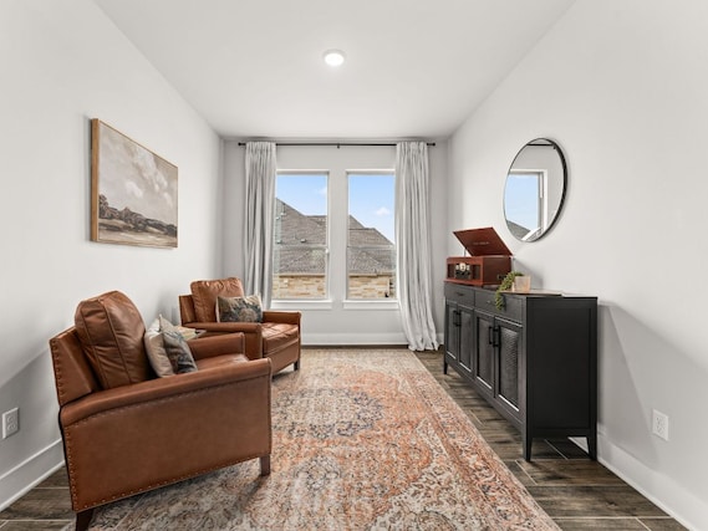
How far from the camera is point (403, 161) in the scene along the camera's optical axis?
502 cm

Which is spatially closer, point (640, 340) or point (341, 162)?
point (640, 340)

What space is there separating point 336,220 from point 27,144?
3574 mm

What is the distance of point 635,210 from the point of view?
203 cm

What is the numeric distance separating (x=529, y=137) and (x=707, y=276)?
1.76m

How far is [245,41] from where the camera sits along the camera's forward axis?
9.17ft

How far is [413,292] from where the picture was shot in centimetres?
497

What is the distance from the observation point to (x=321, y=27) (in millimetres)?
2662

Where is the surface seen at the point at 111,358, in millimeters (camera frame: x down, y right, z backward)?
(425, -1106, -1683)

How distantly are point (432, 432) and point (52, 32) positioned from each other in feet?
10.6

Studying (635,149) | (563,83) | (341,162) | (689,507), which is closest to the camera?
(689,507)

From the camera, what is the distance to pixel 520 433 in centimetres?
245

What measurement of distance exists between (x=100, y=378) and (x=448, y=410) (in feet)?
7.55

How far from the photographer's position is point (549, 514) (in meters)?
1.75

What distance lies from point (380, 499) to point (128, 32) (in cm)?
339

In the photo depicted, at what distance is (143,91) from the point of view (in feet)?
9.79

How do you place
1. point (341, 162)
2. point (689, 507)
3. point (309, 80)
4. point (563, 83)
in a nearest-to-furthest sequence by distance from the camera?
point (689, 507)
point (563, 83)
point (309, 80)
point (341, 162)

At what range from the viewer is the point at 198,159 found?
13.8ft

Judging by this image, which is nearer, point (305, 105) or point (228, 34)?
point (228, 34)

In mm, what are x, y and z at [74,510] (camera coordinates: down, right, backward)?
(1019, -1165, -1529)

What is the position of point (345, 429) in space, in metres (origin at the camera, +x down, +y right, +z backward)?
(1.10, -0.06, -2.54)

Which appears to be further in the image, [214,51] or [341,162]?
[341,162]

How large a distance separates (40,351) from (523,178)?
3.40 meters
